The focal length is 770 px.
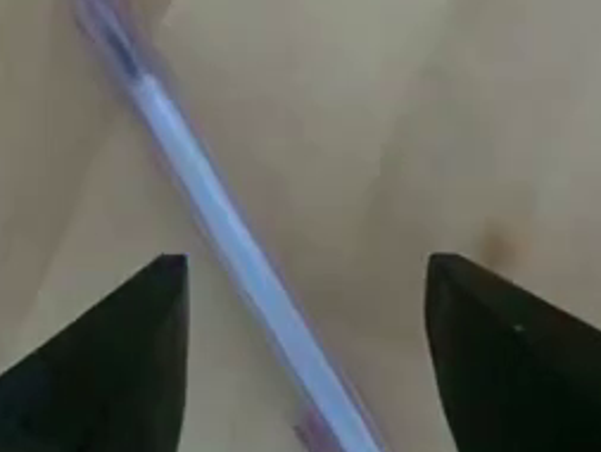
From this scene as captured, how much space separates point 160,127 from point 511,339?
78 mm

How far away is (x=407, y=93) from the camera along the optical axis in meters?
0.140

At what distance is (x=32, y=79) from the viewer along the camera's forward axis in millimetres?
137

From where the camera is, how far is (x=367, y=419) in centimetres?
14.7

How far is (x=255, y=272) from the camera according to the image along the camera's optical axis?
142 millimetres

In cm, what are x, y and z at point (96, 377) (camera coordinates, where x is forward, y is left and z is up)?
(6.9, 1.8, -1.3)

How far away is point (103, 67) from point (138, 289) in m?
0.061

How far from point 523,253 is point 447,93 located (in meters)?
0.032

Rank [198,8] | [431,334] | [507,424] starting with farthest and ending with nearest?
[198,8], [431,334], [507,424]

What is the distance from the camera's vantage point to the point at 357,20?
0.452 feet

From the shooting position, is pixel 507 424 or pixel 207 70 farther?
pixel 207 70

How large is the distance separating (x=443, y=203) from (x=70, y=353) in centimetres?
8.6

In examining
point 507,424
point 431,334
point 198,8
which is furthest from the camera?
point 198,8

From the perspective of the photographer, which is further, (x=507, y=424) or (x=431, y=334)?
(x=431, y=334)

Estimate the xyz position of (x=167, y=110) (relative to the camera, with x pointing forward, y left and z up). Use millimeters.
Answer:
(138, 24, 21)

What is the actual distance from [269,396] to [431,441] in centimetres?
3.1

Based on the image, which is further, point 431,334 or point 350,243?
point 350,243

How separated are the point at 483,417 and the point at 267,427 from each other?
63mm

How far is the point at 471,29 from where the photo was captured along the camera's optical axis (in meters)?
0.139

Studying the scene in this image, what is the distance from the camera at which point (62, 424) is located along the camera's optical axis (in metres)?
0.061

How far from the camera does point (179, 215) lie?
0.141 metres

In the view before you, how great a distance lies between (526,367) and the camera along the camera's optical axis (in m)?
0.080

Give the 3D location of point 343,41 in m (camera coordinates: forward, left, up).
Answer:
(0.138, -0.007, 0.033)
